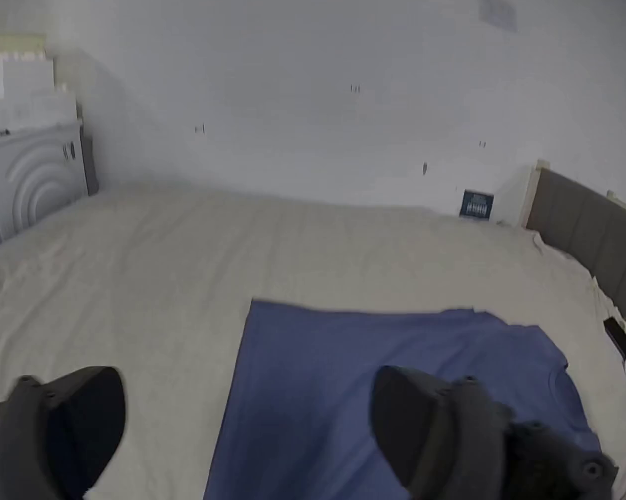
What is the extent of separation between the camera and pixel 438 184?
1.182 metres

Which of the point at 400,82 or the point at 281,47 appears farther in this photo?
the point at 400,82

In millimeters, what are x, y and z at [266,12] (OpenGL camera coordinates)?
(-128, 938, -849)

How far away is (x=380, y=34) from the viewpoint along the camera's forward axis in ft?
2.954

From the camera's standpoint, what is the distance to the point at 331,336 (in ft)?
1.556

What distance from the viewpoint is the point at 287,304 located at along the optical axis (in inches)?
20.87

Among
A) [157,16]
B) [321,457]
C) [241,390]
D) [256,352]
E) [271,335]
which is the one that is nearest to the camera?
[321,457]

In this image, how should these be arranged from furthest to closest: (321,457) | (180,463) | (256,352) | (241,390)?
(256,352) > (241,390) > (321,457) > (180,463)

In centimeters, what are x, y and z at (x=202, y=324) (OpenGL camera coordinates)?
(-18.4, -13.1, -44.9)

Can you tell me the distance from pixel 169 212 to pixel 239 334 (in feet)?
2.004

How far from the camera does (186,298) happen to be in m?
0.497

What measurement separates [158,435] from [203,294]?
0.963 ft

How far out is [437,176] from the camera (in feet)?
3.827

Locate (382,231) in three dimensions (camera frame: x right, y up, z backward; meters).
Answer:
(0.226, 0.057, -0.907)

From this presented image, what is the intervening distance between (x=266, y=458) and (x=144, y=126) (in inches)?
52.44

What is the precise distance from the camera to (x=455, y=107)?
102.9cm

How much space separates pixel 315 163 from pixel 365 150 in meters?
0.215

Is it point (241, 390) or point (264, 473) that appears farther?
point (241, 390)

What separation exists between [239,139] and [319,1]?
2.242ft

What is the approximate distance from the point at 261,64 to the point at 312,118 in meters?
0.304

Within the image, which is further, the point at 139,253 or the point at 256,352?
the point at 139,253

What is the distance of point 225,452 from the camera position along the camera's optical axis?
0.889ft

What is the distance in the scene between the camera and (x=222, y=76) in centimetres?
96.9
